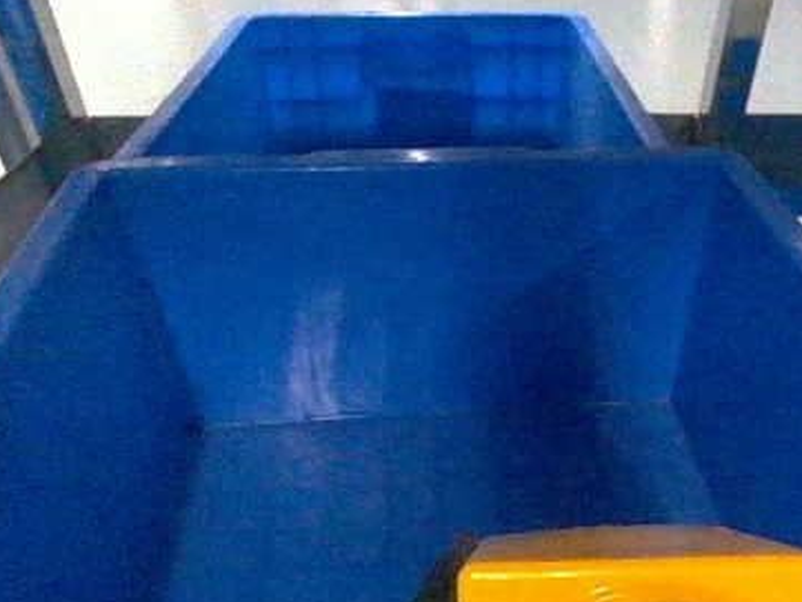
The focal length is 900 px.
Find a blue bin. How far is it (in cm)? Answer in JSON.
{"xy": [287, 83], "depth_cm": 87.3}
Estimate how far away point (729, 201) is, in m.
0.484
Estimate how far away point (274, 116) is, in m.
0.887
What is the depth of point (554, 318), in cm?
54.5
